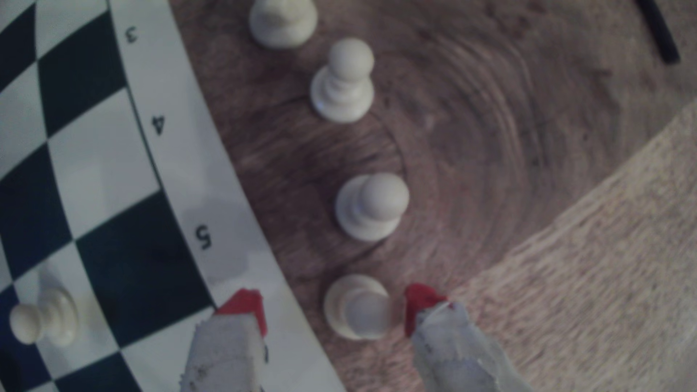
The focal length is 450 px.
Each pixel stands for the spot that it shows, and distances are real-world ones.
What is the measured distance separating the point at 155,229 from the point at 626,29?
0.216 meters

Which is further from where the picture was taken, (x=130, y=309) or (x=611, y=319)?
(x=611, y=319)

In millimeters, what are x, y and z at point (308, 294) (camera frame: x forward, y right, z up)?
(125, -17, -26)

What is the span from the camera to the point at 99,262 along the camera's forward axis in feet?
0.374

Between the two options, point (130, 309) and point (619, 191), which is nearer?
point (130, 309)

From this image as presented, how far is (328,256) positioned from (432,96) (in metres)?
0.060

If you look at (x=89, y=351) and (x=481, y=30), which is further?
(x=481, y=30)

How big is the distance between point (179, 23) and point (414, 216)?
0.101 meters

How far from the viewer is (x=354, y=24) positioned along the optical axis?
13.8 cm

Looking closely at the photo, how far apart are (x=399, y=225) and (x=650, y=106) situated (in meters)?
0.135

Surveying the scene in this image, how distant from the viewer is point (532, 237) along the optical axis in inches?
5.49

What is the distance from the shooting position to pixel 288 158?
0.129m

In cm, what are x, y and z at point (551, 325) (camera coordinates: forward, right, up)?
(13.7, 6.3, -4.1)

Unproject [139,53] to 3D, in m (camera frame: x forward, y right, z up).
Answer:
(0.123, -0.076, 0.051)

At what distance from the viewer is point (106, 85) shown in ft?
0.393

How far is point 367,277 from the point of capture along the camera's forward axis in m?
0.128

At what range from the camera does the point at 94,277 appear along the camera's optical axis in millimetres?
113

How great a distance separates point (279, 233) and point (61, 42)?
0.115 m

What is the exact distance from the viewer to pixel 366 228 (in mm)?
124

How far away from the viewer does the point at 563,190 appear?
14.4 cm

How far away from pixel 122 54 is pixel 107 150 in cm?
3.4
